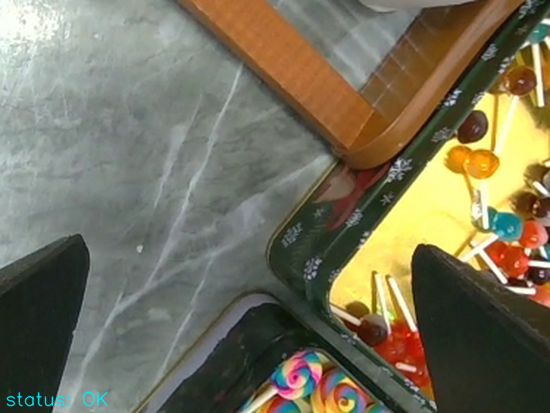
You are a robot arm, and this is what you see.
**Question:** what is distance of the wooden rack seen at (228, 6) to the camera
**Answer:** 19.4cm, roughly.

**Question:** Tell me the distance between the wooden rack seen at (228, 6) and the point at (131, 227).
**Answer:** Around 9.1cm, point to point.

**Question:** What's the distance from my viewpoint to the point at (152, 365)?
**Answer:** Roughly 23.9cm.

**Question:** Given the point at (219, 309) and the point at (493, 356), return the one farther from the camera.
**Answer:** The point at (219, 309) sits farther back.

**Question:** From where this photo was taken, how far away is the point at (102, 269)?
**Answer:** Close to 22.3cm.

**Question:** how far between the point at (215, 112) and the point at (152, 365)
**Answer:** Estimated: 10.7cm.

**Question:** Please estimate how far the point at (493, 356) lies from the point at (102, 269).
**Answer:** The distance is about 16.4cm.

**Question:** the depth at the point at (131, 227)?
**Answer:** Maybe 22.4cm.

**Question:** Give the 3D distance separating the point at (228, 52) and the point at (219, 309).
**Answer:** roughly 10.6cm

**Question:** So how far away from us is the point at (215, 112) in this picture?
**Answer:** Looks like 22.5cm.

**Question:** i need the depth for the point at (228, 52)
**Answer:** Maybe 22.2cm.

